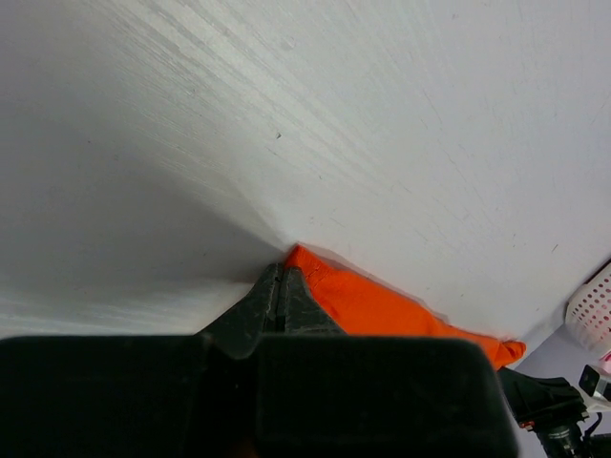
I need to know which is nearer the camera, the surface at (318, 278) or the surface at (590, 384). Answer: the surface at (318, 278)
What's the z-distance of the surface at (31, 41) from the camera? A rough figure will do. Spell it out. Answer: seven centimetres
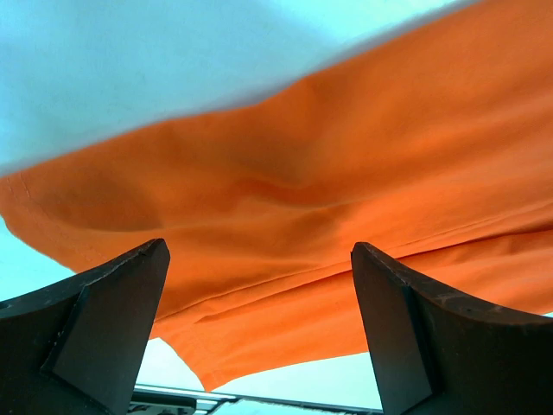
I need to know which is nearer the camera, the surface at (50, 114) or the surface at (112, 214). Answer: the surface at (50, 114)
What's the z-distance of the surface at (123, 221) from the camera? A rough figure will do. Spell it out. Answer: fifteen centimetres
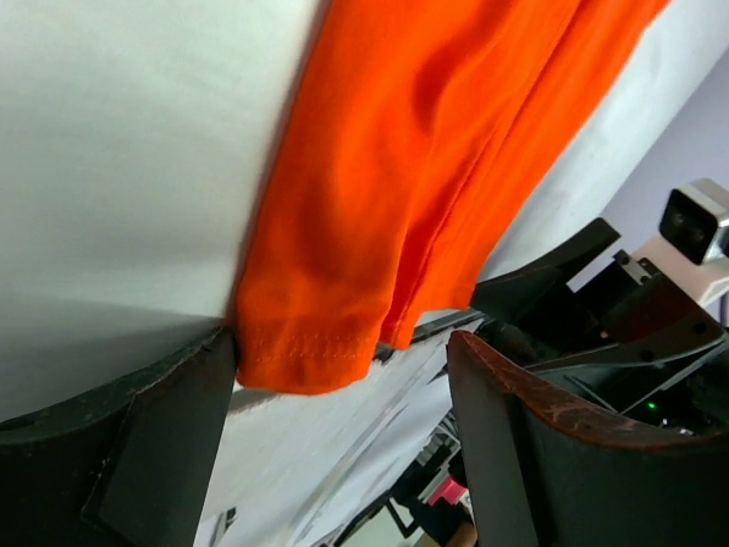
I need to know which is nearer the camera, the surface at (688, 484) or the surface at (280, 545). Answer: the surface at (688, 484)
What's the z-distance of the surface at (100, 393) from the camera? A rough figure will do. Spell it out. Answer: nine centimetres
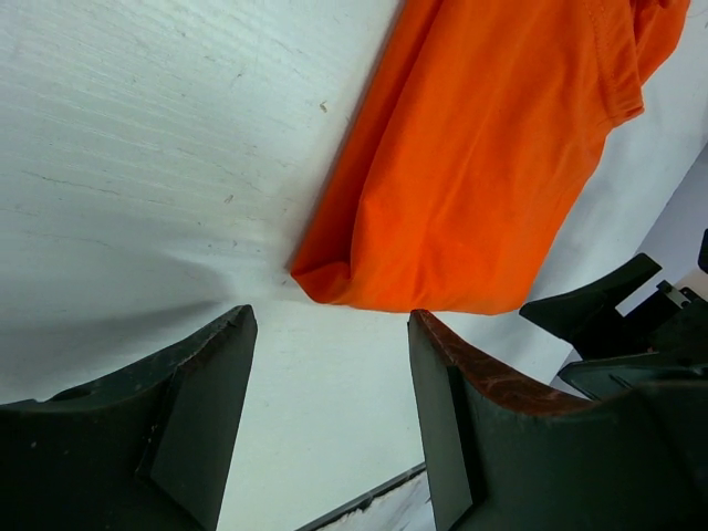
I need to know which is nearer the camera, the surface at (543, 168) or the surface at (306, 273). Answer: the surface at (306, 273)
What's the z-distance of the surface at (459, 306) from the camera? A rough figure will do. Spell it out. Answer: twenty-six centimetres
